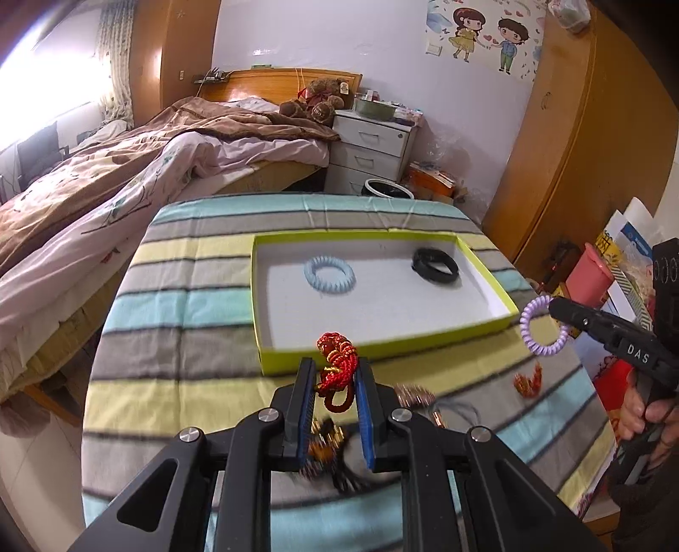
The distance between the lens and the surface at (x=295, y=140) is nine hundred ninety-two millimetres.
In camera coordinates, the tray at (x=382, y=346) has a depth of two hundred one millimetres.
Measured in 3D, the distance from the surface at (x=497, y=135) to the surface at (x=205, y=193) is one thousand six hundred thirty-six millimetres.
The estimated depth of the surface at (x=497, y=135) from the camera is one thousand one hundred sixty-three millimetres.
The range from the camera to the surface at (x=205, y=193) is six hundred seventy-three millimetres.
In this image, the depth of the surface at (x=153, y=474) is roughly forty-three millimetres.
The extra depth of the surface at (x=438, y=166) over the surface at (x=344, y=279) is one thousand one hundred thirty-six millimetres.
